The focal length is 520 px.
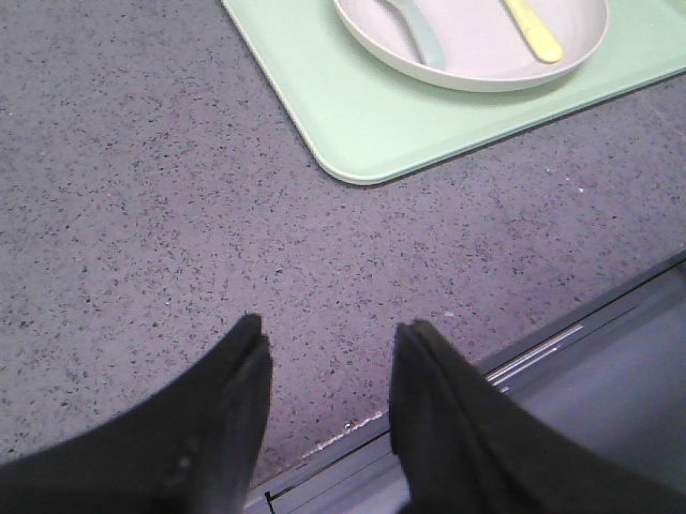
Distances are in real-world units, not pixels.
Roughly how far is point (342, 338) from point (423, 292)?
0.06 metres

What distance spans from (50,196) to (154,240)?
0.240 ft

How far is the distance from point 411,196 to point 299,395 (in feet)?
0.48

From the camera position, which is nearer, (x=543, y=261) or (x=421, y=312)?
(x=421, y=312)

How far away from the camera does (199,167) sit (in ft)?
1.13

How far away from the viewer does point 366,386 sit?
277mm

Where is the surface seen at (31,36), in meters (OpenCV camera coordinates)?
(-0.235, -0.148, 0.399)

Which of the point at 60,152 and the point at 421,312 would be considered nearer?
the point at 421,312

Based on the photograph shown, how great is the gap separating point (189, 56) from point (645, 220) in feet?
1.13

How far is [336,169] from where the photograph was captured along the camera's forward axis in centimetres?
34.2

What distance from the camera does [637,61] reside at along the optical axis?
17.02 inches

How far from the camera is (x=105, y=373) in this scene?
0.886ft

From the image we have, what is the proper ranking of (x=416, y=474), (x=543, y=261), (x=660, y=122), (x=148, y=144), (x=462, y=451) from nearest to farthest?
(x=462, y=451) → (x=416, y=474) → (x=543, y=261) → (x=148, y=144) → (x=660, y=122)

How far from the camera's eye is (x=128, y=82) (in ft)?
1.25

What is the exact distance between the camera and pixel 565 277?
321mm

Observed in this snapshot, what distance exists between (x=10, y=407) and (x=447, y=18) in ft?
1.33

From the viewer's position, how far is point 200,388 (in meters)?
0.08

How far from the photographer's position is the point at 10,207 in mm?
319

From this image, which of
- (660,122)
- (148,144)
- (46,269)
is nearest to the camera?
(46,269)

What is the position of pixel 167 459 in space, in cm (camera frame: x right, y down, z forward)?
(-2.2, 2.8, 6.5)

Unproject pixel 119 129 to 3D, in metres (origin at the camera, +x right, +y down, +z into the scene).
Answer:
(-0.152, -0.070, 0.357)

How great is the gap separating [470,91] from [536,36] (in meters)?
0.09

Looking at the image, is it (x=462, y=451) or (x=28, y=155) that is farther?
(x=28, y=155)
